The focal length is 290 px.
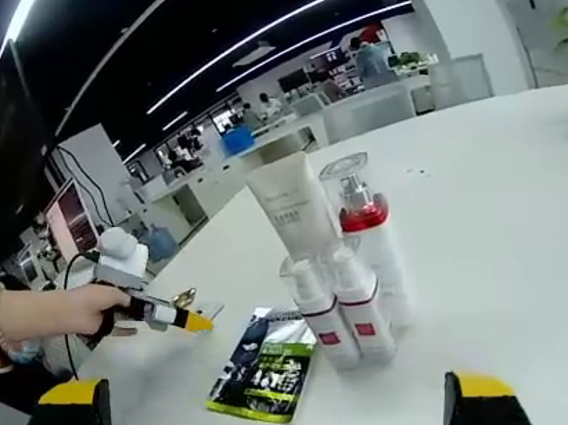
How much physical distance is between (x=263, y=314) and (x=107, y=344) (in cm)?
43.3

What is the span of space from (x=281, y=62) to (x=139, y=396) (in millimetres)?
6275

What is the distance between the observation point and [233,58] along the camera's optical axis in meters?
5.128

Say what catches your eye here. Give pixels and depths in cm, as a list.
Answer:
- flat pouch (269,363): 28.1 cm

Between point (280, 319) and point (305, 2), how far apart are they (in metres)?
4.818

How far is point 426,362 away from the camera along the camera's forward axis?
0.659ft

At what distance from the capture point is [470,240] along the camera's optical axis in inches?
11.96

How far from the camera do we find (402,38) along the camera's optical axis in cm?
439.2

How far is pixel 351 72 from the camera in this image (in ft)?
13.579

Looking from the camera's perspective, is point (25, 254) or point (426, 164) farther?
point (25, 254)

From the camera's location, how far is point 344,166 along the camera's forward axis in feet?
0.704

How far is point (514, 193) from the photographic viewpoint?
32.9 centimetres

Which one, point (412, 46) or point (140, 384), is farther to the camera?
point (412, 46)

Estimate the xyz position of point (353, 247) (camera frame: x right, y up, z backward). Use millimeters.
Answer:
(48, -23, -196)

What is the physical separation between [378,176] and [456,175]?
0.193m

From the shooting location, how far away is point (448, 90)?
147.7 centimetres

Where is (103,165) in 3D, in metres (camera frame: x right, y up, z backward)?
(-2.880, 0.849, -4.013)

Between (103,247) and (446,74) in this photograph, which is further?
(446,74)
